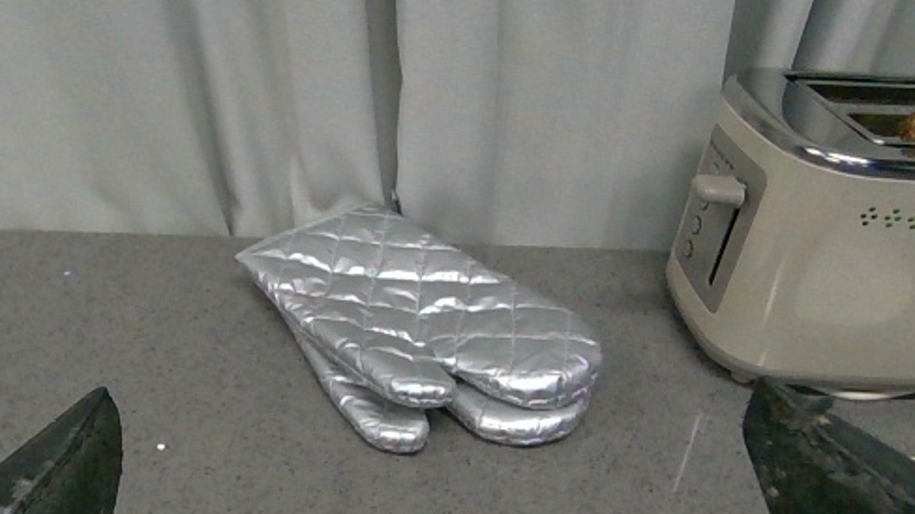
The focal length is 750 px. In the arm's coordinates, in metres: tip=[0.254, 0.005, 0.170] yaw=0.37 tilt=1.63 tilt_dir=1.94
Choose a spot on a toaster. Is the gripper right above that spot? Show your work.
Toaster: at (824, 229)
Going straight down, the gripper lands: below the picture
Error right in the picture ≈ 0.279 m
Error up in the picture ≈ 0.329 m
Picture right, in the arm's axes = (cos(yaw), sin(yaw)) = (cos(0.37), sin(0.37)) = (0.932, 0.362)
Picture up, in the arm's axes = (-sin(yaw), cos(yaw)) = (-0.362, 0.932)
Move = error right × picture right + error up × picture up = 0.279 × (0.932, 0.362) + 0.329 × (-0.362, 0.932) = (0.141, 0.408) m
Goal = tip + move = (0.254, 0.005) + (0.141, 0.408) = (0.395, 0.413) m
Distance to move = √(0.141² + 0.408²) = 0.432 m
Lined up (within 0.02 m)? 0.432 ≥ 0.02, so no
